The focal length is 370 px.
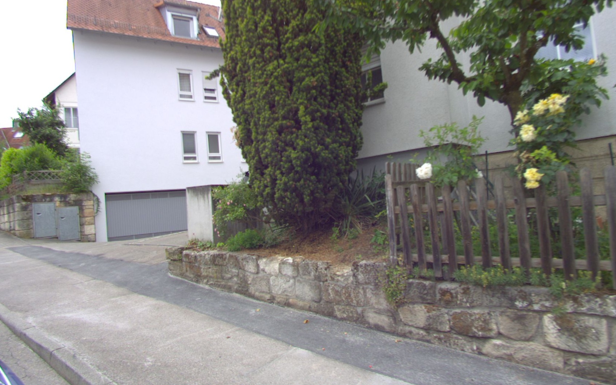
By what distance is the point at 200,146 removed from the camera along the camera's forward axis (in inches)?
646

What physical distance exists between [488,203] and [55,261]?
27.9 ft

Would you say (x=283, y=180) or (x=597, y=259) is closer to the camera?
(x=597, y=259)

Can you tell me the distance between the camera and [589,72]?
261cm

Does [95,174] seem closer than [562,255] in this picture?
No

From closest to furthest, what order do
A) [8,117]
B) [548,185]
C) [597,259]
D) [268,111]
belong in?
[597,259] → [548,185] → [268,111] → [8,117]

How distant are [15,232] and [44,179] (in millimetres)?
2202

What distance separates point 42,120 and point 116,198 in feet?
33.1

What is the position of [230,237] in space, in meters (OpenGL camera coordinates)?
(-1.29, -0.73, -6.05)

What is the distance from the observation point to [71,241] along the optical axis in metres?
13.1

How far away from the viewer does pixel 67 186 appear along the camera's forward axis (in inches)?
528

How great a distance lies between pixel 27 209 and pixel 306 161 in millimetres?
12378

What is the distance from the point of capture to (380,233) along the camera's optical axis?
475 cm

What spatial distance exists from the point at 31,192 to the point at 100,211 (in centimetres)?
234

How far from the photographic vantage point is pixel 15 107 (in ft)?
63.4

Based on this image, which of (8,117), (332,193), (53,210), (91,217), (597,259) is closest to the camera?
(597,259)

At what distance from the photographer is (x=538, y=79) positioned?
3450 mm

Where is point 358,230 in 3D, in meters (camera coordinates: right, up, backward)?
(0.69, -0.50, -5.06)

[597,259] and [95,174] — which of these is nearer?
[597,259]

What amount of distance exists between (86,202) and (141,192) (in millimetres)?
2068

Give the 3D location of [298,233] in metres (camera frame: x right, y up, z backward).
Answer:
(-0.15, -0.59, -5.45)

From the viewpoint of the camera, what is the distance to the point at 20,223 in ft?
39.2

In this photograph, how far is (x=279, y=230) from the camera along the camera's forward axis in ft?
19.1
